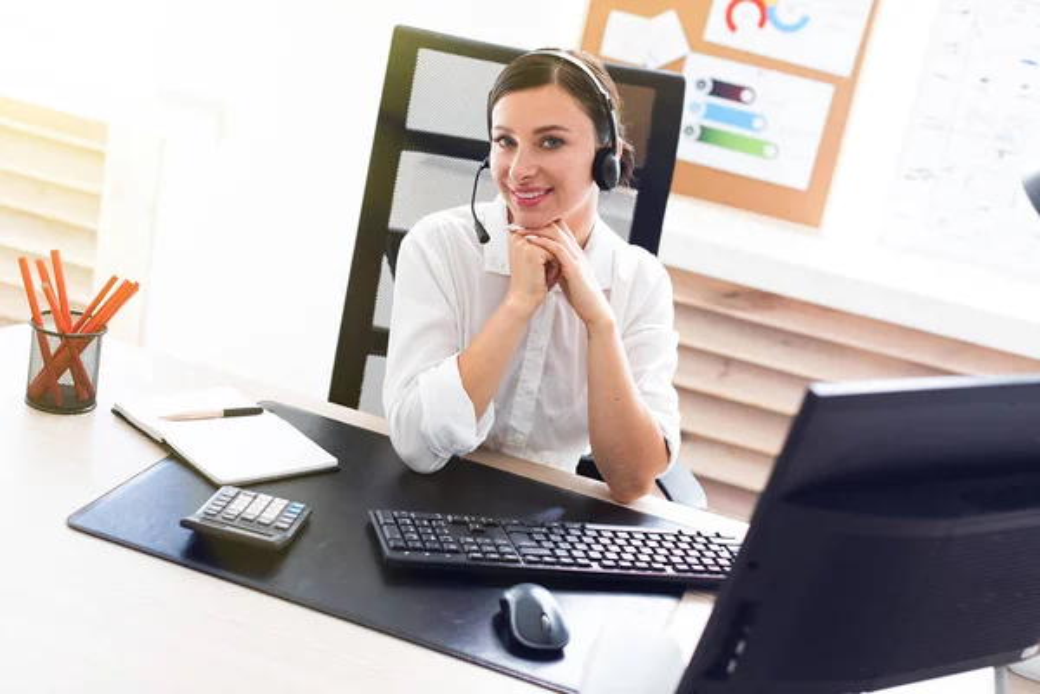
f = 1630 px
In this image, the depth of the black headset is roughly 6.4 feet.
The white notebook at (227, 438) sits 5.9 feet from the camera.
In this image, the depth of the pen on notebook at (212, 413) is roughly 6.0 feet.
